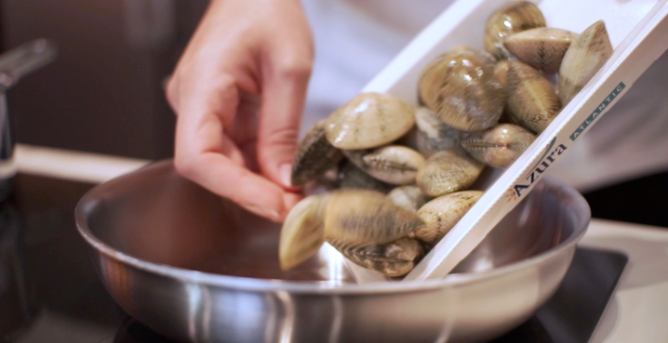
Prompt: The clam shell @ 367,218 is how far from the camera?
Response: 419 mm.

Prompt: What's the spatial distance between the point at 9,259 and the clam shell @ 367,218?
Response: 235 mm.

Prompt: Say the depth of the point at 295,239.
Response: 435 mm.

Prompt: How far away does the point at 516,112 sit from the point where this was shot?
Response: 456 mm.

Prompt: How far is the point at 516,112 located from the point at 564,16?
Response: 73 mm.

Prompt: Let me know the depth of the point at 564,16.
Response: 493 mm.

